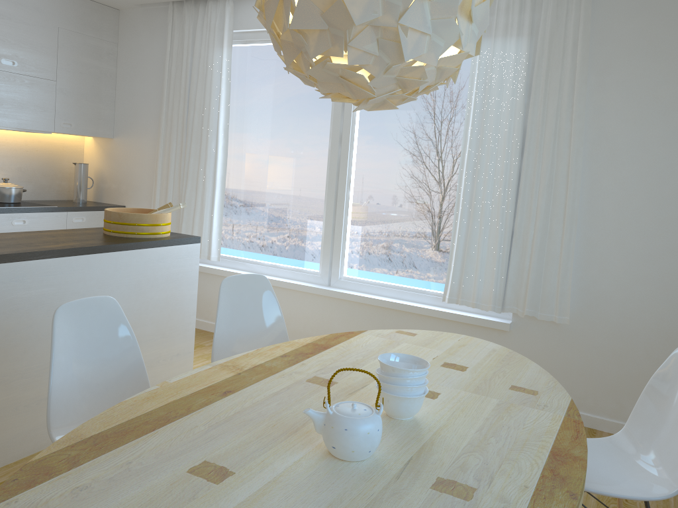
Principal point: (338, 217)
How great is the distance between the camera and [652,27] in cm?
329

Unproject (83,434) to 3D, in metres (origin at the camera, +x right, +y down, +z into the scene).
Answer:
(-0.62, 0.53, 1.42)

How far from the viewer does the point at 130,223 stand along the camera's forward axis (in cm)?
328

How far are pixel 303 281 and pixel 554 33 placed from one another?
96.3 inches

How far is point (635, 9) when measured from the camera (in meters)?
3.33

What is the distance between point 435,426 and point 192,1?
4216 mm

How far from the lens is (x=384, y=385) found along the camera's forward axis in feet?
5.37

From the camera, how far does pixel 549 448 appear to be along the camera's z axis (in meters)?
1.54

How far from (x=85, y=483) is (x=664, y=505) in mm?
2616

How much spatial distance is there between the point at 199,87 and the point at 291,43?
3.46 metres

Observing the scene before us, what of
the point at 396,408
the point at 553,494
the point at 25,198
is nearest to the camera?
the point at 553,494

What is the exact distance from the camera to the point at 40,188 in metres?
5.19

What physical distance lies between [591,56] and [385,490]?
3.00 metres

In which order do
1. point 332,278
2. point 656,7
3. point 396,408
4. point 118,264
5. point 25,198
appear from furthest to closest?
point 25,198 > point 332,278 > point 656,7 > point 118,264 > point 396,408

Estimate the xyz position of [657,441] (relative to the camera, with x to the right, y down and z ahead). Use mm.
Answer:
(1112, 785, 2048)

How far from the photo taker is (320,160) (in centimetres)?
444

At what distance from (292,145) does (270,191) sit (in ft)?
1.35

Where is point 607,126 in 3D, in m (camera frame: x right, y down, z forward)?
(1.57, -0.53, 3.42)

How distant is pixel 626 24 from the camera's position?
3.35 metres

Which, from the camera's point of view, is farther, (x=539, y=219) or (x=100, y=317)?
(x=539, y=219)

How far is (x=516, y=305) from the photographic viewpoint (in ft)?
11.8

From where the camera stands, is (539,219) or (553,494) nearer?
(553,494)
